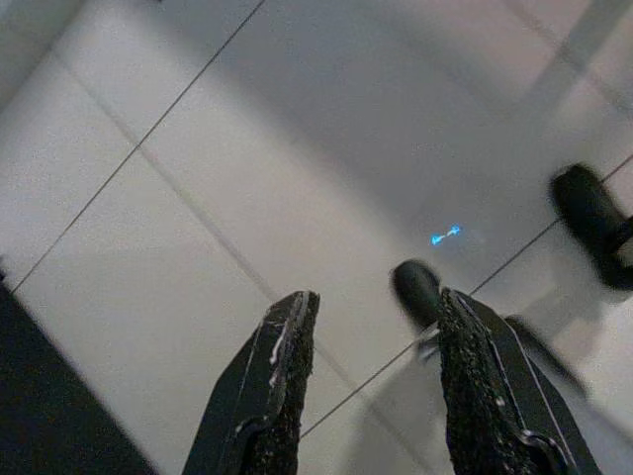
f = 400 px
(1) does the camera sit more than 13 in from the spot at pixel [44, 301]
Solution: Yes.
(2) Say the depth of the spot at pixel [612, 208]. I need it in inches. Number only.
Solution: 21.6
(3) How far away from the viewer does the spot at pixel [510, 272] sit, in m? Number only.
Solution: 0.597
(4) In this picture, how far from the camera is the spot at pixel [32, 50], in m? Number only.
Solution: 0.832
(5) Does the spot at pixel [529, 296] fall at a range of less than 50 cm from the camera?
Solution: No.
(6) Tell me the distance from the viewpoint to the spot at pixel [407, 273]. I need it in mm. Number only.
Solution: 619
